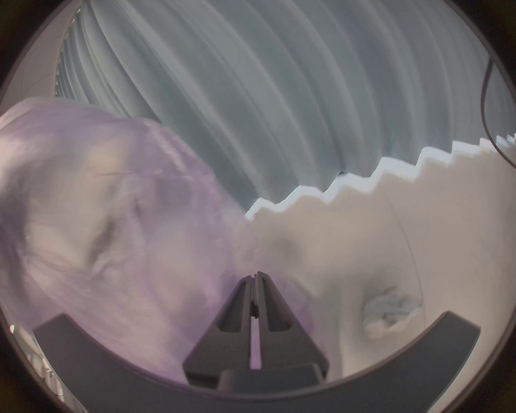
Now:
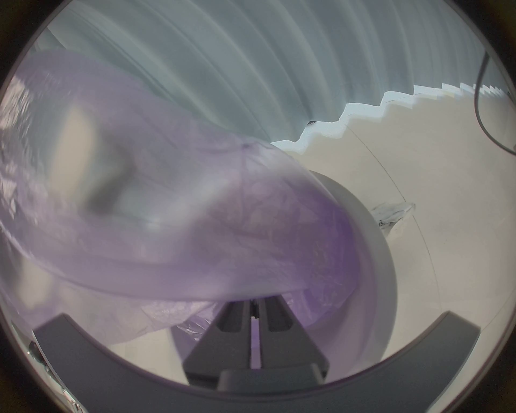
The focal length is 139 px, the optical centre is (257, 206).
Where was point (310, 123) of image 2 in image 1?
[341, 173]
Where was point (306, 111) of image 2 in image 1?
[339, 160]
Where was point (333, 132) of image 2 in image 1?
[363, 188]
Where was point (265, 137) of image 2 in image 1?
[294, 180]
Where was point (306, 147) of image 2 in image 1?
[332, 198]
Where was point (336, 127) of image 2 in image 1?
[367, 183]
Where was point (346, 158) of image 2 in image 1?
[370, 223]
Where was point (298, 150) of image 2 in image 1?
[325, 200]
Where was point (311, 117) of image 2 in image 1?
[343, 167]
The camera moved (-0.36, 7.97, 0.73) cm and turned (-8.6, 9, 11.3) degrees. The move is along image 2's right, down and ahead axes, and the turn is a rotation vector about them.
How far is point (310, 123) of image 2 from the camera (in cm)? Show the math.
Same point in image 1: (341, 173)
Lens distortion: too large to triangulate
Depth by eye ~ 52.9 cm
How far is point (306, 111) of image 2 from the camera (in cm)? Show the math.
Same point in image 1: (339, 160)
Lens distortion: too large to triangulate
Depth by eye ~ 48.3 cm
